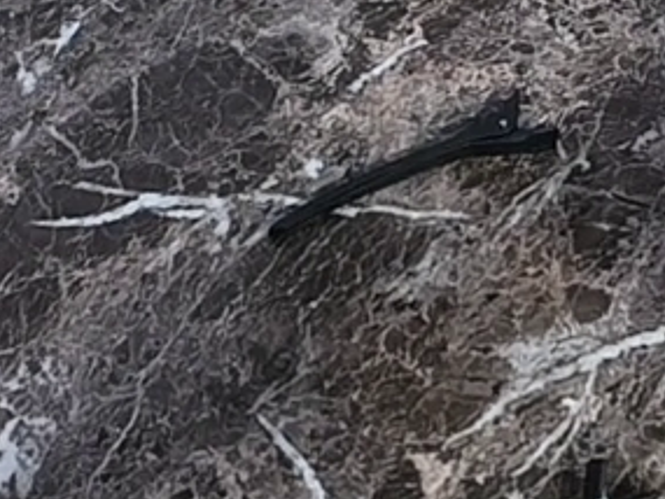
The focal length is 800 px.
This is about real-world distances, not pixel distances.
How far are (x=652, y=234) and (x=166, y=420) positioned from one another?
19.5 centimetres

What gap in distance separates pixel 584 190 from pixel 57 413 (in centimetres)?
21.7

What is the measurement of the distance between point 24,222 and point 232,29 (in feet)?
0.404

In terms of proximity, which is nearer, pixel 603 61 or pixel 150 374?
pixel 150 374

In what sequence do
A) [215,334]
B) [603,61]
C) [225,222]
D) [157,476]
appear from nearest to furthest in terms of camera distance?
[157,476]
[215,334]
[225,222]
[603,61]

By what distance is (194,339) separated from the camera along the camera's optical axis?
0.285 metres

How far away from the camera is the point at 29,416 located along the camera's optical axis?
10.86 inches

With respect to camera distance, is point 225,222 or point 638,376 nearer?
point 638,376

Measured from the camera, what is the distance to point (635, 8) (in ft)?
1.137

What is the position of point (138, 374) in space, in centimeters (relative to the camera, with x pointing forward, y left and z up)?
(28.1, 7.0, -4.4)

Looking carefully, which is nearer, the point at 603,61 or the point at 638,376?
the point at 638,376

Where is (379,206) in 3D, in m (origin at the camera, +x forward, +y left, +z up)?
(0.305, -0.018, 0.016)

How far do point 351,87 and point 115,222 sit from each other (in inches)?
4.36

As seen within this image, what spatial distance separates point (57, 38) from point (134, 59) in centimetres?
4.5

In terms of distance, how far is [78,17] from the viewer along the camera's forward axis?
0.359 m

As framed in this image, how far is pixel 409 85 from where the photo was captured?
0.330 m

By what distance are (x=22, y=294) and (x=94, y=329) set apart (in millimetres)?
36

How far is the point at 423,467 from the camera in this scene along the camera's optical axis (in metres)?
0.260

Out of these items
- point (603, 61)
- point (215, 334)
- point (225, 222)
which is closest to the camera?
point (215, 334)

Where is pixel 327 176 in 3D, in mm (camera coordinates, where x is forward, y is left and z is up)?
(313, 2, 29)

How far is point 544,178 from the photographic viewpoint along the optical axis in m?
0.307

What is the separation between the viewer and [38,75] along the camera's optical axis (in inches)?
13.59

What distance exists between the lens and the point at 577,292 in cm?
28.5
